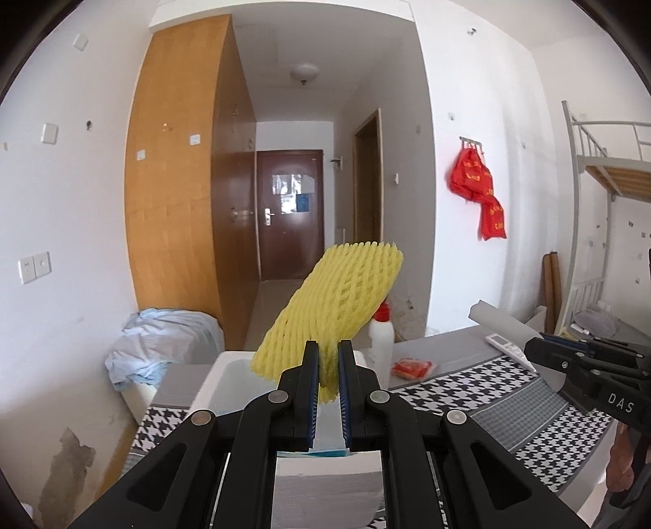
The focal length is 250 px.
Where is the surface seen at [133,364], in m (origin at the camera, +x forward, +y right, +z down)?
(0.841, -0.882, 0.369)

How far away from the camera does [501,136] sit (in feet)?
4.151

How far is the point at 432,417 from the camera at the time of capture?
7.1 cm

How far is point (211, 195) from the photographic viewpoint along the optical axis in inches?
47.85

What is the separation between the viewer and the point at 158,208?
3.714 ft

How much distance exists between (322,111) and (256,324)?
3.002 meters

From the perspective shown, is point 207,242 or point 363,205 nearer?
point 207,242

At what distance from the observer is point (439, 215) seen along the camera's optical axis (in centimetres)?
134.4

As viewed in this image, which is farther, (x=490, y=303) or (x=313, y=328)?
(x=490, y=303)

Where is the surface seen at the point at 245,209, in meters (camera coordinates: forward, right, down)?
(2.589, -0.900, -0.815)

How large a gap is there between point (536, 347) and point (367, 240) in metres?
2.810

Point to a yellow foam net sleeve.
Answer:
(334, 301)

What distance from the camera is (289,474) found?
0.446 feet

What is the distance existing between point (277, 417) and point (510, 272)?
211.4cm

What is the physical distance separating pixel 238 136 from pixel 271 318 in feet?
6.016

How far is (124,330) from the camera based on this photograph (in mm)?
1045

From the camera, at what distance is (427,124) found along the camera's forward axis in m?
1.233

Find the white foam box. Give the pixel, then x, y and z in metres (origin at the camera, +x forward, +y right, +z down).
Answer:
[228,379], at (0.254, -0.112, 0.108)

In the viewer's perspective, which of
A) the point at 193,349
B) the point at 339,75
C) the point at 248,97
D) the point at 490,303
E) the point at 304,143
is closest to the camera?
the point at 193,349
